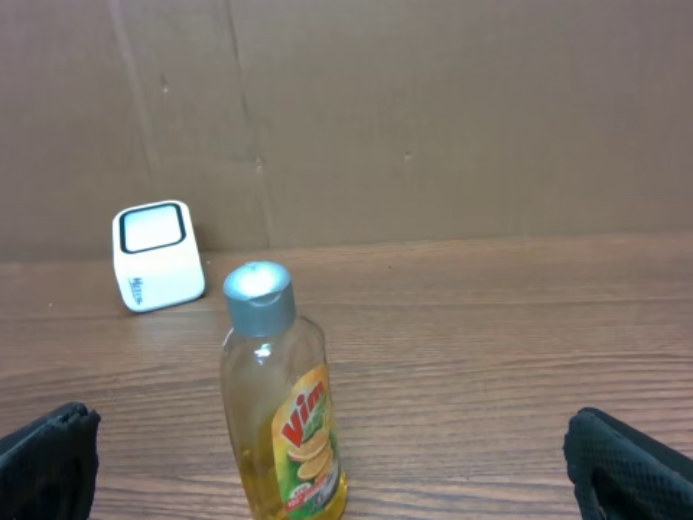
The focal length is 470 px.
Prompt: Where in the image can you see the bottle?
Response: (279, 405)

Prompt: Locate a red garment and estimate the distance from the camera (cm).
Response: I'd need a view that shows the red garment, and this one doesn't.

